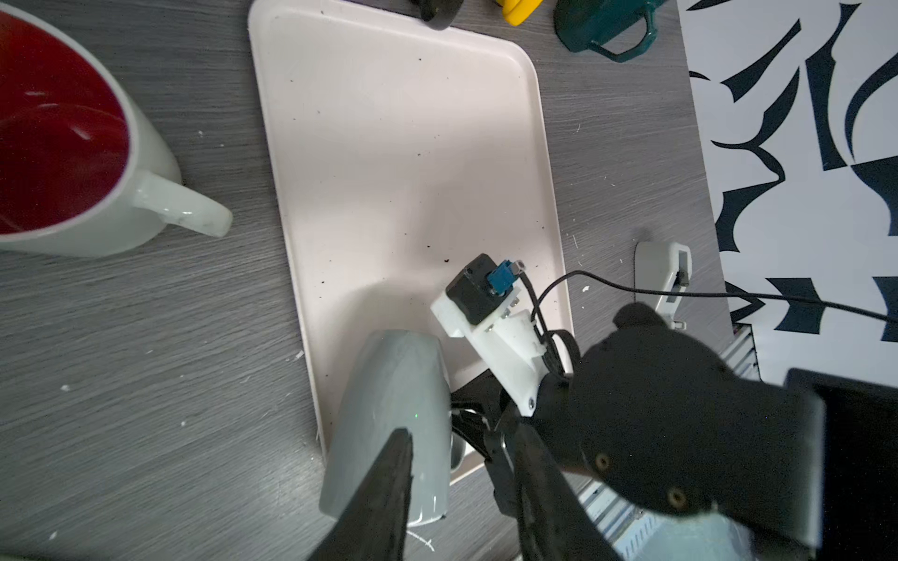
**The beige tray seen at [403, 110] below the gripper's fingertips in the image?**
No.

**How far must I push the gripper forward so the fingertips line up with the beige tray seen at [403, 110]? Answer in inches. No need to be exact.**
10 in.

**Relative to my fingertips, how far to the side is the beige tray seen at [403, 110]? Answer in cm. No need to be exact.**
Left: 5 cm.

